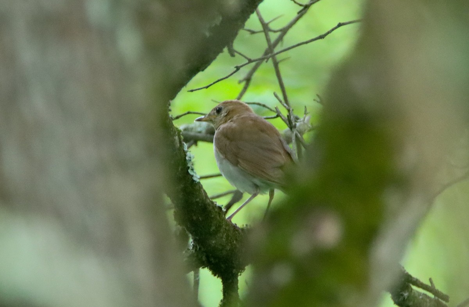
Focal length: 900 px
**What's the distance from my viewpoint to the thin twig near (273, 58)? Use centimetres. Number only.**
75.5

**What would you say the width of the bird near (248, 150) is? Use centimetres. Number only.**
6.6

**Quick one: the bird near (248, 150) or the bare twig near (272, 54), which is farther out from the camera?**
bird

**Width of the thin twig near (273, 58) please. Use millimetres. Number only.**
3

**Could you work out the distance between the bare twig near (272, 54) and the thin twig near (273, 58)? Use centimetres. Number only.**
3.7

